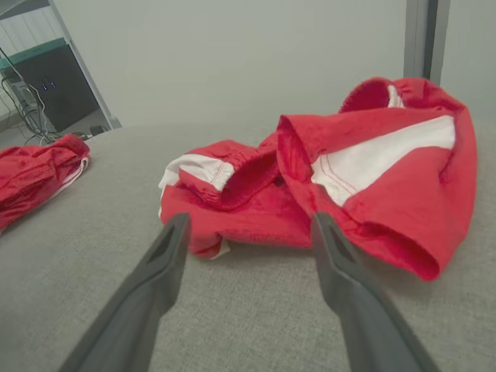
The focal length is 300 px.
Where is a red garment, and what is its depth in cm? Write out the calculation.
Pixel: (373, 165)
Endpoints: (185, 155), (475, 184)
Apparent size = sqrt((475 - 185)^2 + (184 - 155)^2) = 291 px
Physical size ≈ 21.3 cm
Depth = focal length * physical size / apparent size = 300 * 21.3 / 291 = 22.0 cm
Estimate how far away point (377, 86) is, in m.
0.241
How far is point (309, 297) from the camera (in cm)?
17.0
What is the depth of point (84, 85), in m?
2.077
